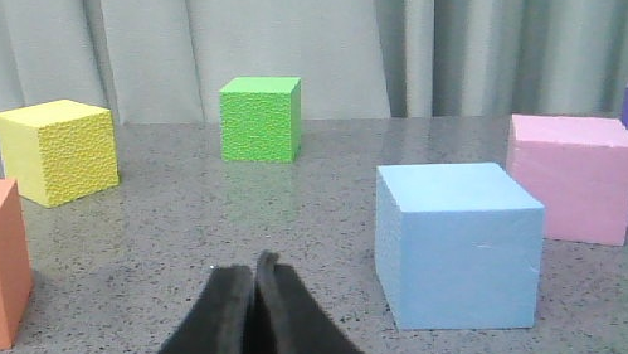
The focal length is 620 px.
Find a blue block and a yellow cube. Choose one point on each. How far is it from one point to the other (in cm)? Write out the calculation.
Blue block: at (458, 227), depth ≈ 27.0 cm
Yellow cube: at (58, 145), depth ≈ 43.7 cm
Offset across the image ≈ 23.0 cm
Depth offset = 43.7 − 27.0 = 16.7 cm
Total distance = √(offset across the image² + depth offset²) = √(23.0² + 16.7²) = 28.4 cm
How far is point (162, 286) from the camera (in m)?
0.332
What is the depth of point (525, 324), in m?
0.285
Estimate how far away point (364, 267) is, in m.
0.344
